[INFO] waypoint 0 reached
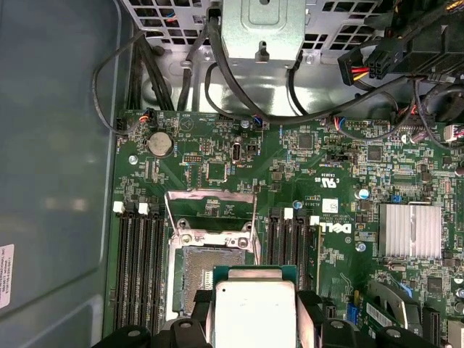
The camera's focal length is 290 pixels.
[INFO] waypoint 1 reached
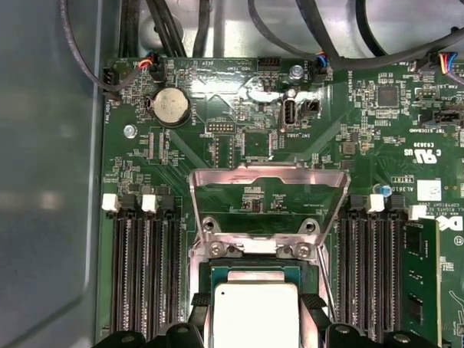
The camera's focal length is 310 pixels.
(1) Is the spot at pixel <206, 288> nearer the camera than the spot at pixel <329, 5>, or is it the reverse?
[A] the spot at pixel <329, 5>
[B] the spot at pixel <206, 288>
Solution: B
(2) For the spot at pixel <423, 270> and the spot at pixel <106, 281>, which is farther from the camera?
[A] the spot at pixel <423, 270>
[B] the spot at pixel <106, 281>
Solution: B
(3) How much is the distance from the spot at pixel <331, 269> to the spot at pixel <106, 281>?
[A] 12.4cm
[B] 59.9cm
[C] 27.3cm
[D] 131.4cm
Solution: A
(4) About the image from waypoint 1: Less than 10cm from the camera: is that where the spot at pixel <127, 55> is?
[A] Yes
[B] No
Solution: B
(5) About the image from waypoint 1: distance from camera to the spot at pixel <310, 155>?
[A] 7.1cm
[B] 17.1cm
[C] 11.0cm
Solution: B
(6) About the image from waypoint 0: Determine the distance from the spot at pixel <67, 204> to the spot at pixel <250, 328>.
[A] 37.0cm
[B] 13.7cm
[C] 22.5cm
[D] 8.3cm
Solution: B
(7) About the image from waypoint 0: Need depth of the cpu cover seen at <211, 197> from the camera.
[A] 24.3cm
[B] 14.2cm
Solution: A
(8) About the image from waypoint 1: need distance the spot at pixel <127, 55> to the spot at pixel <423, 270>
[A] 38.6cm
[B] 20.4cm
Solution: B
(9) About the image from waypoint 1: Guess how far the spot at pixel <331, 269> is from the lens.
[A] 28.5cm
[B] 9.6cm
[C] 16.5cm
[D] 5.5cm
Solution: C
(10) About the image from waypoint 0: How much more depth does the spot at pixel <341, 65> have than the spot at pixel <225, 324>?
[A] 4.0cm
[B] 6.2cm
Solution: B
